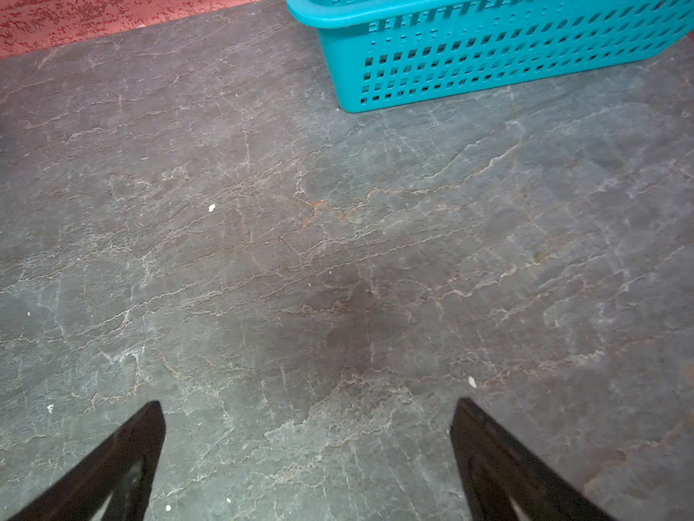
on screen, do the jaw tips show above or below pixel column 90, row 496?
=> above
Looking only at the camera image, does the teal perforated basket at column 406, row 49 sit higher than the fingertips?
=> yes
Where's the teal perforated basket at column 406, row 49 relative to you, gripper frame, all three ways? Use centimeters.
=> 7.2 centimetres right, 11.7 centimetres up, 19.0 centimetres forward
